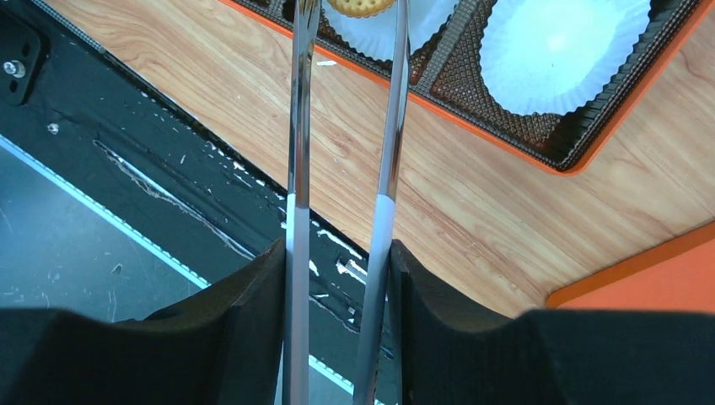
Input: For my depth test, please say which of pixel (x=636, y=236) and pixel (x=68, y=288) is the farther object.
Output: Pixel (x=68, y=288).
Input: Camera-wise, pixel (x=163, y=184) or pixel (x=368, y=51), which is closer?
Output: Pixel (x=368, y=51).
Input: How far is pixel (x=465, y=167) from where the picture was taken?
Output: Around 279 millimetres.
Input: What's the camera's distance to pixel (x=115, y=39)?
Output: Around 288 millimetres.
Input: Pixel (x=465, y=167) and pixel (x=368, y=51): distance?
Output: Around 113 millimetres.
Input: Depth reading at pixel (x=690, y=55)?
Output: Around 236 millimetres.
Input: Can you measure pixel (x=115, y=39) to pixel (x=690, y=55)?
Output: Around 417 millimetres.
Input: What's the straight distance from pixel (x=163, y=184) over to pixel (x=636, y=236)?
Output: Around 391 millimetres.
